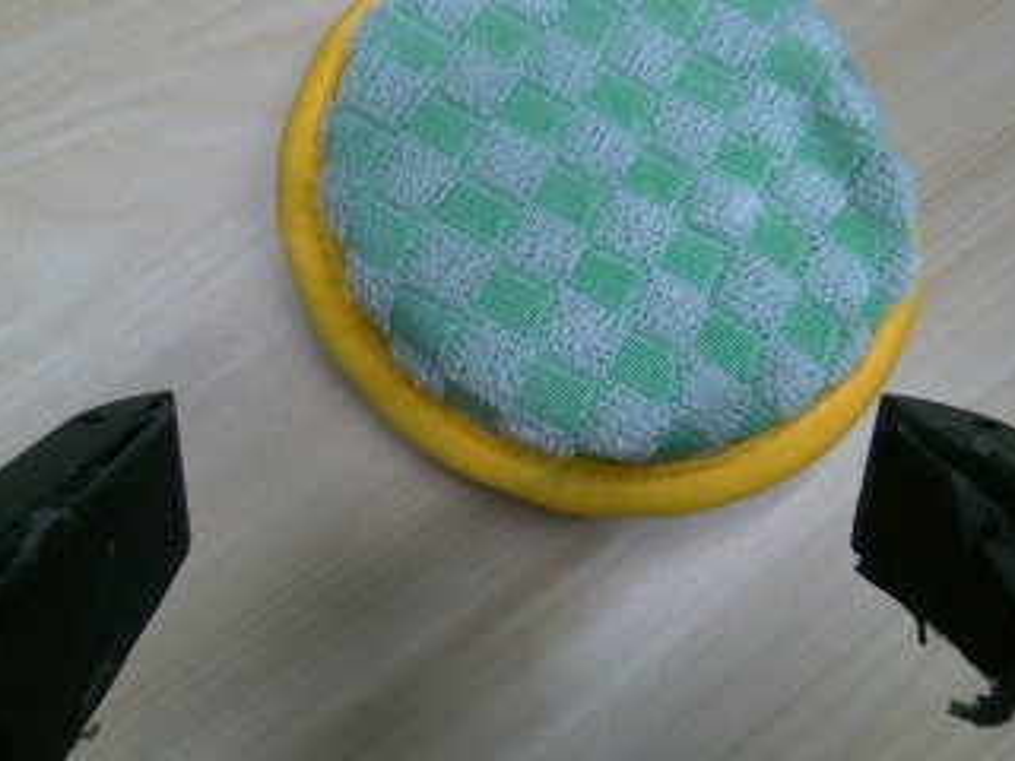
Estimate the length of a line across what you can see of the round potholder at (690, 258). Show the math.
Real span: about 11.1 cm
Edge pixels: (290, 258), (918, 258)
Span in the image = 918 - 290 = 628 px
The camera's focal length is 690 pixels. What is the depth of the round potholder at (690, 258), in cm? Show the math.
Distance from the camera = focal length * real span / span in the image = 690 * 11.1 / 628 = 12.2 cm
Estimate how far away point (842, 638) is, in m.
0.14
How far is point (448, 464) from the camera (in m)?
0.12
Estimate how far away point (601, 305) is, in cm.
11.5
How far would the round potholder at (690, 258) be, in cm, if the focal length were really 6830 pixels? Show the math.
Distance from the camera = focal length * real span / span in the image = 6830 * 11.1 / 628 = 120.7 cm
